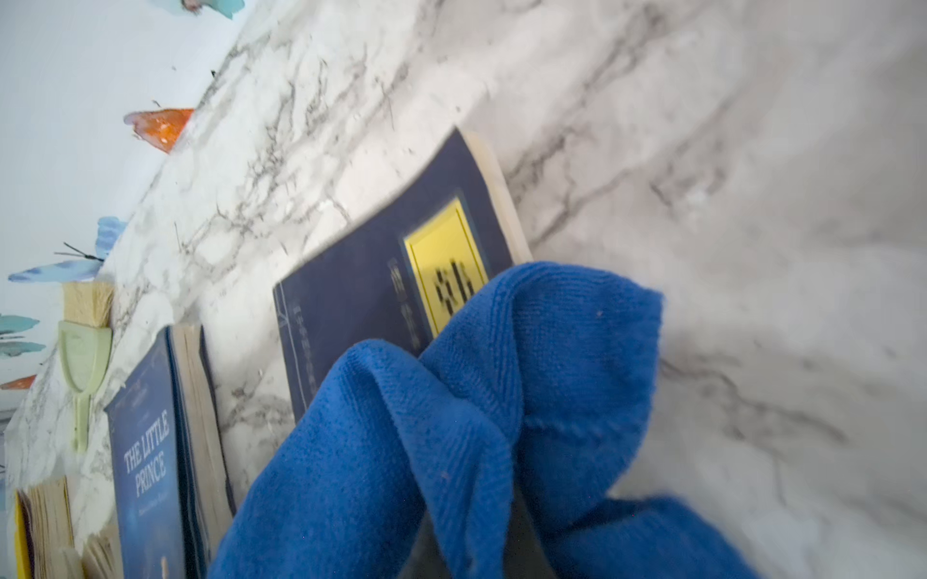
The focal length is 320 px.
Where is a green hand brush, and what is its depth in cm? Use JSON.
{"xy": [85, 336], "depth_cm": 31.1}
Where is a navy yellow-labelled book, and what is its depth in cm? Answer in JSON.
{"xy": [384, 286], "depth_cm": 12.7}
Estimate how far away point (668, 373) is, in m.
0.090
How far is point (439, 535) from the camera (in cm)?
6.5
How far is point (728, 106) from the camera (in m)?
0.087
